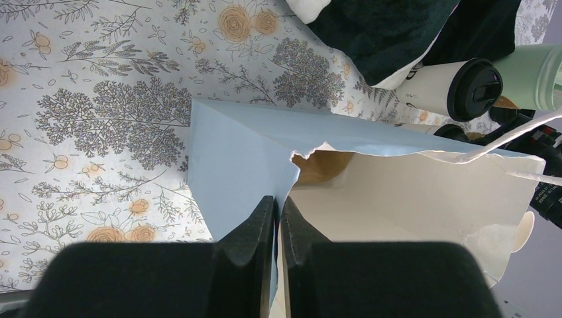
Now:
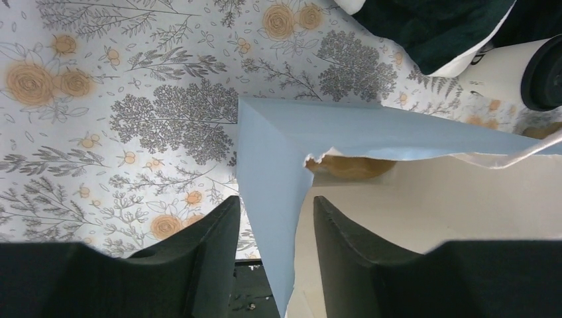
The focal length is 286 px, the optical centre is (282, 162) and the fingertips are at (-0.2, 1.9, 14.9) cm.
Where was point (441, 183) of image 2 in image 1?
[390, 184]
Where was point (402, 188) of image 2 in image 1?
[352, 190]
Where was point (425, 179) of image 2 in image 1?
[374, 181]
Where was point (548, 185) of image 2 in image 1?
[479, 182]
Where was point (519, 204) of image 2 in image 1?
[458, 199]
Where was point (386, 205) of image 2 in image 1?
[340, 206]
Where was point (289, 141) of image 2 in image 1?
[267, 140]
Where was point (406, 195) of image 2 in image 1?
[357, 197]
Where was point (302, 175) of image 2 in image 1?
[283, 173]
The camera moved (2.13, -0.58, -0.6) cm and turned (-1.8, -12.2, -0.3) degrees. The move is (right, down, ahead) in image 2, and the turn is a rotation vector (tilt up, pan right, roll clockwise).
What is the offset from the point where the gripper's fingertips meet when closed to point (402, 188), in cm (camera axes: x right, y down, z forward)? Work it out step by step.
Same point in image 1: (352, 190)
Lens distortion: small
Without the rotation = (352, 190) rotated by (1.8, 12.2, 0.3) degrees = (421, 183)
Parallax in x = 421 - 402 = 19 px
Pixels from centre = 421 - 282 = 139 px
Depth = (focal length × move right - pixels from centre × move ahead) / parallax = (286 × 2.13 - 139 × (-0.6)) / 19 = (609.18 - (-83.4)) / 19 = 692.58 / 19 = 36.5 cm
Right of the camera ≈ 15.4 cm
Down from the camera ≈ 3.4 cm
From the fingertips = (right, down, depth) - fingertips = (15.4, 3.4, 36.5) - (-0.2, 1.9, 14.9) = (15.6, 1.5, 21.6) cm
Between the fingers? no
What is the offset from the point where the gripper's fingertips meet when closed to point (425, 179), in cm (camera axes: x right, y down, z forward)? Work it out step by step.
Same point in image 1: (374, 181)
Lens distortion: small
Without the rotation = (374, 181) rotated by (1.8, 12.2, 0.3) degrees = (447, 174)
Parallax in x = 447 - 425 = 22 px
Pixels from centre = 447 - 282 = 165 px
Depth = (focal length × move right - pixels from centre × move ahead) / parallax = (286 × 2.13 - 165 × (-0.6)) / 22 = (609.18 - (-99)) / 22 = 708.18 / 22 = 32.2 cm
Right of the camera = (x - centre x) × depth / focal length = (425 - 282) × 32.2 / 286 = 16.1 cm
Down from the camera = (y - centre y) × depth / focal length = (179 - 162) × 32.2 / 286 = 1.9 cm
From the fingertips = (right, down, depth) - fingertips = (16.1, 1.9, 32.2) - (-0.2, 1.9, 14.9) = (16.3, 0.0, 17.3) cm
Between the fingers? no
